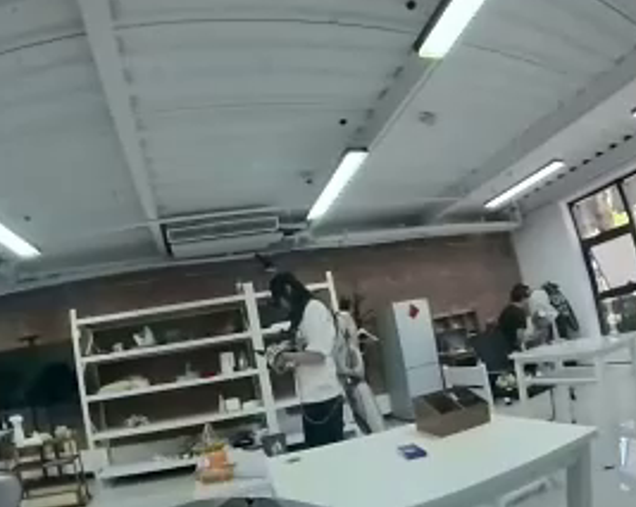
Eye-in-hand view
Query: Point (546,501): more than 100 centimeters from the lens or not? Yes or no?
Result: Yes.
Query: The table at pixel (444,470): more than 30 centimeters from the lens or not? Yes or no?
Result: Yes.
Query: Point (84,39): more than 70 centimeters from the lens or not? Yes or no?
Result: Yes.
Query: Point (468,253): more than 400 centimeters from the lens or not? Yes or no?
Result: Yes.
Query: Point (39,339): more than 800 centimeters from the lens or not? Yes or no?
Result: No.
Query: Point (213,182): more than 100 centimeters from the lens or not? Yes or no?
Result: Yes.
